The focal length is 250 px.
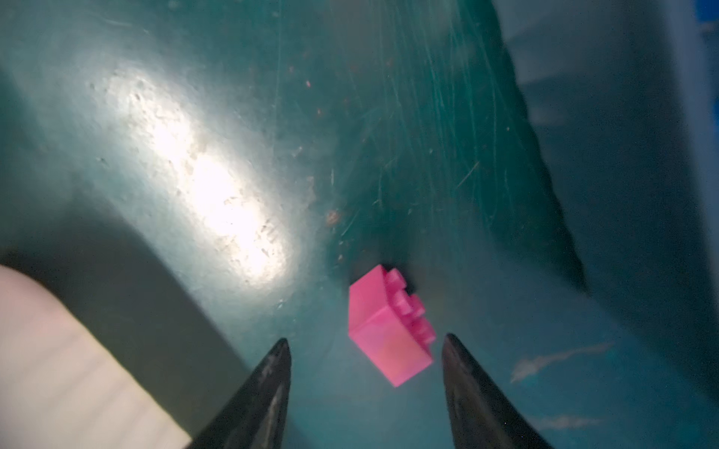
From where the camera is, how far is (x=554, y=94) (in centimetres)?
8.0

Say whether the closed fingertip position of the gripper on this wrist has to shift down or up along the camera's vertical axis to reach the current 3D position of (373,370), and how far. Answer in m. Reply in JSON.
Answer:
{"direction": "down", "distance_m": 0.035}

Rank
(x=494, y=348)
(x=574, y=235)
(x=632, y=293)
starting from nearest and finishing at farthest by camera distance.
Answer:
(x=632, y=293)
(x=574, y=235)
(x=494, y=348)

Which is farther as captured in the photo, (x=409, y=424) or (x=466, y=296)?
(x=409, y=424)

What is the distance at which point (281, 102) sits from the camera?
0.103m

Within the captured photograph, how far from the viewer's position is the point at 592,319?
13.4 cm

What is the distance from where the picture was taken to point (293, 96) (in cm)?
10.2

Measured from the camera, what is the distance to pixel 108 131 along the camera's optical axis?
0.104 meters

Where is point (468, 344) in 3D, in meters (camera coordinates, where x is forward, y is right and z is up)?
(0.137, 0.058, -0.070)

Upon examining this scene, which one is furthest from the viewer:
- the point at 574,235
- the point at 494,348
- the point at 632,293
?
the point at 494,348

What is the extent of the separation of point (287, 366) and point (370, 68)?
0.359ft

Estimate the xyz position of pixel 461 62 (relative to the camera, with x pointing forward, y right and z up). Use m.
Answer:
(0.100, 0.040, 0.054)

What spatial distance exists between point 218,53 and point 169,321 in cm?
12.2

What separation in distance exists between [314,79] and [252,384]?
0.100 metres

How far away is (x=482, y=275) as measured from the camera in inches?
4.94

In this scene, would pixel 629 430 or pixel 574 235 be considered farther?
pixel 629 430

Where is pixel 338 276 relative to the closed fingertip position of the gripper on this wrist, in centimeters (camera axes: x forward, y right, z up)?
(2.9, -1.0, 1.8)

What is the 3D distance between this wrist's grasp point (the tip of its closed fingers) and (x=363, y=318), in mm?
11

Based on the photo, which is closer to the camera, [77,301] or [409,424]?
[77,301]

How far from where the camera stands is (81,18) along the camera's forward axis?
3.68 inches

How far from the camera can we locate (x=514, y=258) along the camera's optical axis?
12.4 centimetres

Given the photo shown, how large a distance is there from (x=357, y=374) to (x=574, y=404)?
0.132 meters

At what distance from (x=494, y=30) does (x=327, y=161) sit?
81mm

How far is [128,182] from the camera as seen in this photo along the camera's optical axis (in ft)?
0.360

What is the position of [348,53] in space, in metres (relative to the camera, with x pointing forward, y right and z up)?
(0.099, -0.005, 0.056)

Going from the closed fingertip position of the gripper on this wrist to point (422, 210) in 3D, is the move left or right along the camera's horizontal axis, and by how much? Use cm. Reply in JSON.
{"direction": "right", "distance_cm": 2.9}

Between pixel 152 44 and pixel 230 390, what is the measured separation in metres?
0.161
